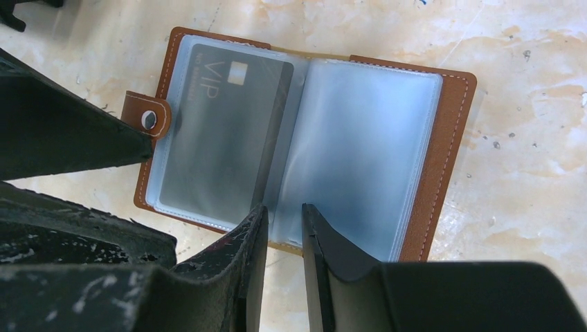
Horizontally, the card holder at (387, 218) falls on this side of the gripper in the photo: right
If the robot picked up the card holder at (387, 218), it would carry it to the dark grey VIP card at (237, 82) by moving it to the left in the frame.
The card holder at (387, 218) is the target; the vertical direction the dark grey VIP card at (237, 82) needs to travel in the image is down.
